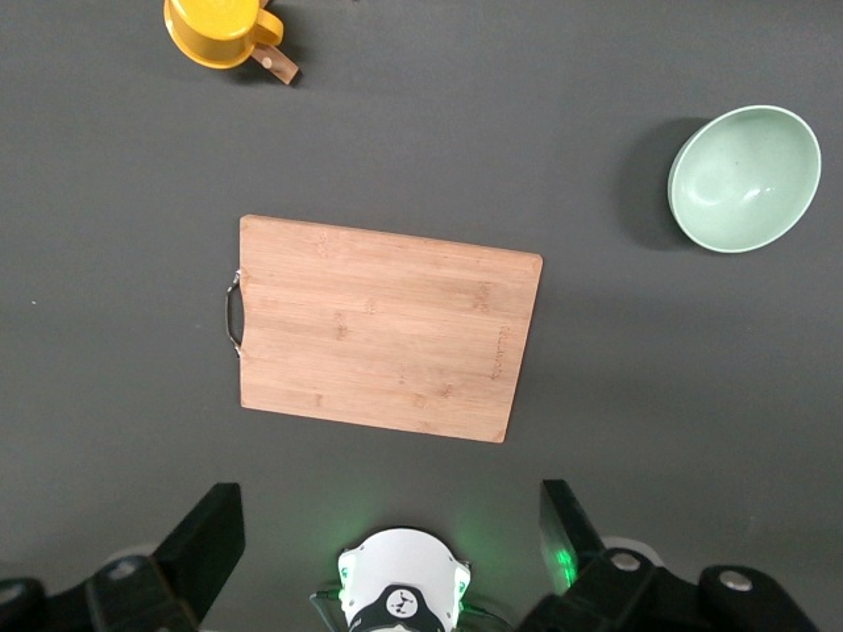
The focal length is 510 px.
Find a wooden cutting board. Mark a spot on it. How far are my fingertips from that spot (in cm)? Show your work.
Where the fingertips would meet: at (393, 514), depth ≈ 16.4 cm
Wooden cutting board: at (382, 329), depth ≈ 58.8 cm
Ahead = object depth − fingertip depth = 58.8 − 16.4 = 42.4 cm
Right of the fingertips ≈ -3.9 cm
Down from the fingertips ≈ -5.3 cm
Straight-line distance = √(ahead² + right² + down²) = √(42.4² + (-3.9)² + (-5.3)²) = 42.9 cm
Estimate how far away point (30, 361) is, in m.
0.636
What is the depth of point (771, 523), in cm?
67.0
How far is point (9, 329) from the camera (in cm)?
62.2
